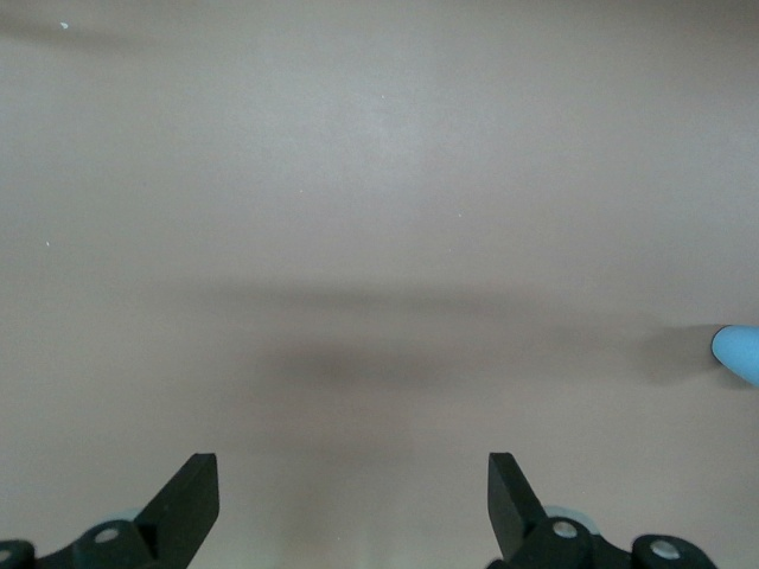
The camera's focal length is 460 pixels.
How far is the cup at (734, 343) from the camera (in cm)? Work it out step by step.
Actual span ≈ 6.5 cm
Edge pixels: (734, 325), (734, 373)
Span in pixels = 373 - 325 = 48 px
Depth = focal length * actual span / span in pixels = 460 * 6.5 / 48 = 62.3 cm
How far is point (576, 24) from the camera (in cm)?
51.4
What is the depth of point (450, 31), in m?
0.509
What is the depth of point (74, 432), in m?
0.604
